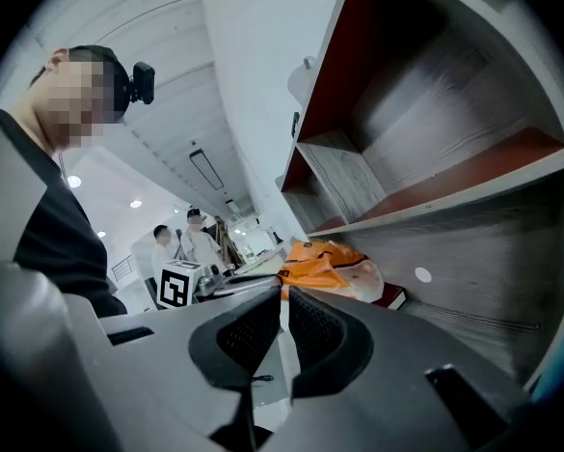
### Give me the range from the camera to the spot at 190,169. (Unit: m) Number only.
2.248

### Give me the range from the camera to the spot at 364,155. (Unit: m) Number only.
0.287

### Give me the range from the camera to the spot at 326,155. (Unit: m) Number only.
0.283

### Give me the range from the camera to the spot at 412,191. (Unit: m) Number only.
0.184

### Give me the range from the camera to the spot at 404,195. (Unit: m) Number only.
0.196

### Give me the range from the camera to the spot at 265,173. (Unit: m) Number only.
1.209

